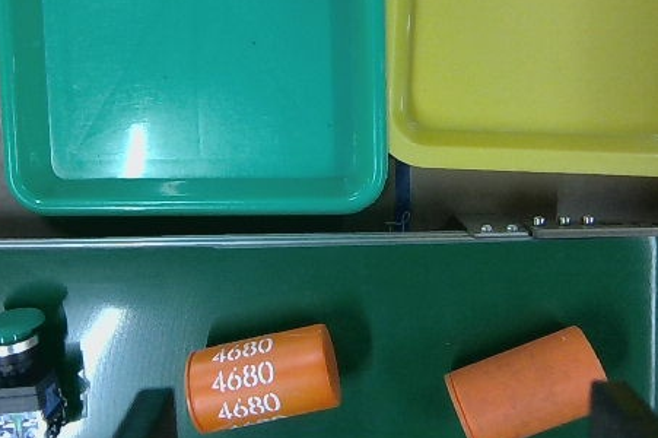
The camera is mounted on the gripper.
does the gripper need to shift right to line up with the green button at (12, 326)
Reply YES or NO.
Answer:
NO
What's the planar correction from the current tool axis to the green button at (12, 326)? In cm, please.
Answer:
Left: 19.9 cm / down: 6.9 cm
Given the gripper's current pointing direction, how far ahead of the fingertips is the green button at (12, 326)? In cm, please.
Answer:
Roughly 23.2 cm
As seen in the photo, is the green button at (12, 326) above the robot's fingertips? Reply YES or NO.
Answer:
YES
